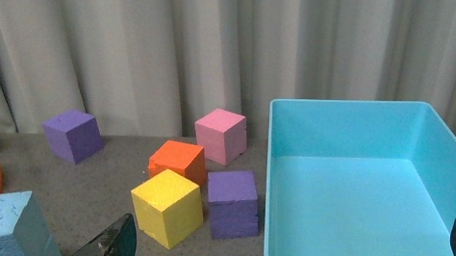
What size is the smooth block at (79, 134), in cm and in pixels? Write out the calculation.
True span ≈ 8.0 cm
Edge pixels: (50, 146), (98, 127)
Apparent span = sqrt((98 - 50)^2 + (146 - 127)^2) = 52 px
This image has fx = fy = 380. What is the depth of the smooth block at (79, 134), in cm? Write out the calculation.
Distance from the camera = focal length * true span / apparent span = 380 * 8.0 / 52 = 58.5 cm
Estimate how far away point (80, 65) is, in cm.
65.1
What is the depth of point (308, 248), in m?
0.455
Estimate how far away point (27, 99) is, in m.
0.642
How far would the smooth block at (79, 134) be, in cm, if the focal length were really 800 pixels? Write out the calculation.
Distance from the camera = focal length * true span / apparent span = 800 * 8.0 / 52 = 123.1 cm
